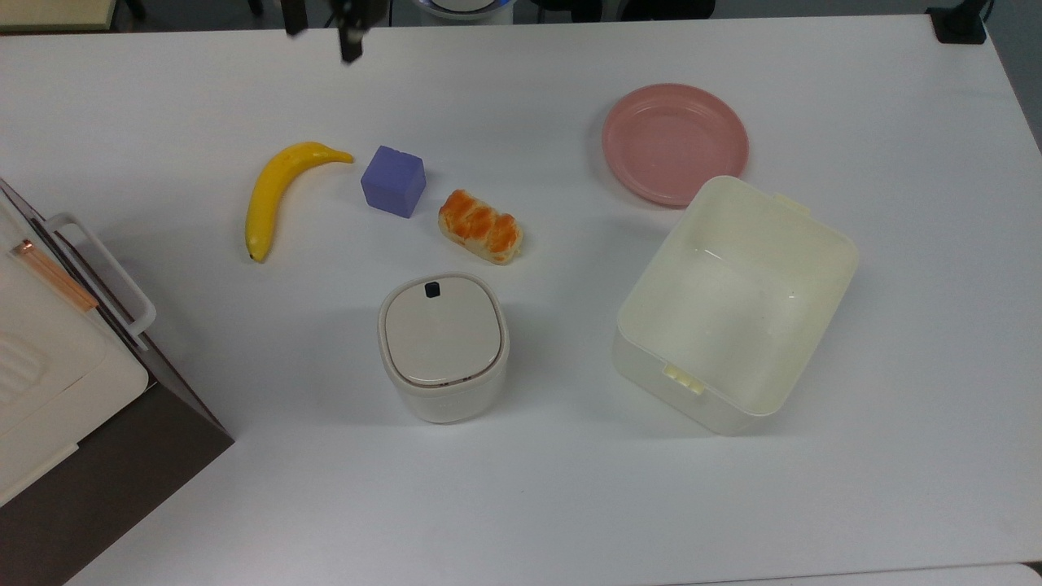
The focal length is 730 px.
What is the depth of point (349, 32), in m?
0.61
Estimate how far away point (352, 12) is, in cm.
59.7
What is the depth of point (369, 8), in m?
0.57
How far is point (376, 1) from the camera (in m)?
0.58
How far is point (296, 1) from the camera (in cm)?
63.1
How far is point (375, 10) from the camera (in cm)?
59.6
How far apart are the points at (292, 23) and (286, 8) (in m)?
0.02
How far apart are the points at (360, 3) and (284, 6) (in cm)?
9.6
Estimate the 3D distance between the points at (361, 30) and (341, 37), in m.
0.03
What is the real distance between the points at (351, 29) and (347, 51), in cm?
2.5
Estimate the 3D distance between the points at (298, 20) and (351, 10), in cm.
7.4
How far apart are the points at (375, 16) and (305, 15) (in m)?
0.09
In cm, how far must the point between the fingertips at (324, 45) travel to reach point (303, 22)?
2.9
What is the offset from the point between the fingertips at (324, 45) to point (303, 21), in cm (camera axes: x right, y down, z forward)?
-1.9, -2.2, 0.2
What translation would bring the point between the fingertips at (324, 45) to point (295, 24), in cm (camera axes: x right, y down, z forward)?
-2.4, -1.7, -0.5
